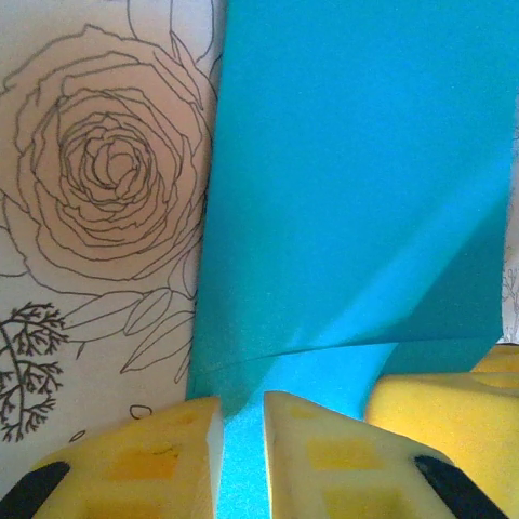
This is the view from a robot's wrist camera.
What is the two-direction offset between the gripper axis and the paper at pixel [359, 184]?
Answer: right 2.9cm / up 4.4cm
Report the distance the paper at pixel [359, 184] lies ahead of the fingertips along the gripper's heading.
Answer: 3.1cm
